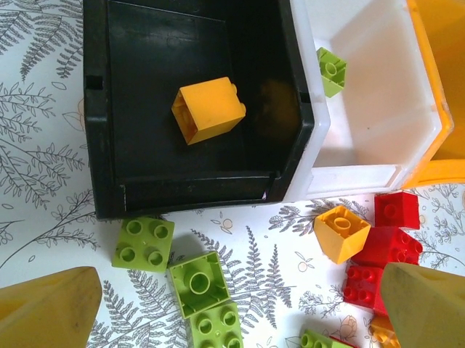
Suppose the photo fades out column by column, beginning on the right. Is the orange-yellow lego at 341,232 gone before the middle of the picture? yes
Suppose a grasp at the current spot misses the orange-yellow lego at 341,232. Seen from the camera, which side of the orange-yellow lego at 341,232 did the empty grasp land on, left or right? left
